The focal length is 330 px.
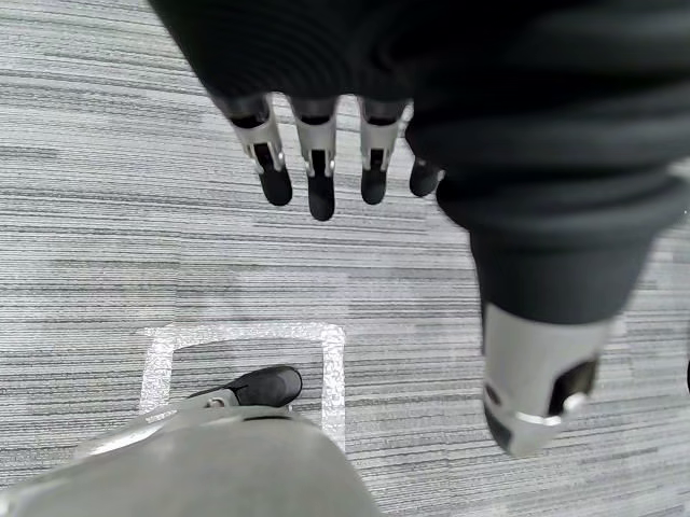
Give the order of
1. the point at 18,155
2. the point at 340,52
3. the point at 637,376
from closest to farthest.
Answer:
the point at 340,52 → the point at 18,155 → the point at 637,376

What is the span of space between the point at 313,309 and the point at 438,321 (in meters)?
0.242

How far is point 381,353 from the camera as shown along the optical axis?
591 mm

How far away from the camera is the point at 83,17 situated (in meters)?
0.581

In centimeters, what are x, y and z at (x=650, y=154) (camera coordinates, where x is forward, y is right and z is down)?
(4.4, 4.0, -1.5)

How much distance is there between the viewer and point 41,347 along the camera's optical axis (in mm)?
486

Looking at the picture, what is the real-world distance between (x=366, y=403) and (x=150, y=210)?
495 mm

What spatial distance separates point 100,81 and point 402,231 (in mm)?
602

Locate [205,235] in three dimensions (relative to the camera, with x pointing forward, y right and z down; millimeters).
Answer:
(562, -259, -55)

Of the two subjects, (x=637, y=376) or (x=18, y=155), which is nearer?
(x=18, y=155)

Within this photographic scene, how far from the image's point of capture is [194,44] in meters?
0.067

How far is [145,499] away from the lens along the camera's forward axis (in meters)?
0.116

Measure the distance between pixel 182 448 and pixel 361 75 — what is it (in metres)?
0.166

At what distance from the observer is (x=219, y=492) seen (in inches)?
4.72

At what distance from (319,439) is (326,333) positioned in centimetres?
39.3

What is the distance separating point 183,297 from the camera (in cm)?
53.8

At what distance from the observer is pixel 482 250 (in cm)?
6.0

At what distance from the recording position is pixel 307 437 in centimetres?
17.7

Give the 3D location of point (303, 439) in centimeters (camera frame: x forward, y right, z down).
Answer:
(17.1, -2.7, 9.1)

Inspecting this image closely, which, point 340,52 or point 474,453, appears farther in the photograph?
point 474,453

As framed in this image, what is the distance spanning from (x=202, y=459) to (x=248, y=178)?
0.533m

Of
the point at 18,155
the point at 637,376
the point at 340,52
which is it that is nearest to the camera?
the point at 340,52

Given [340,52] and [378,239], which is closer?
[340,52]
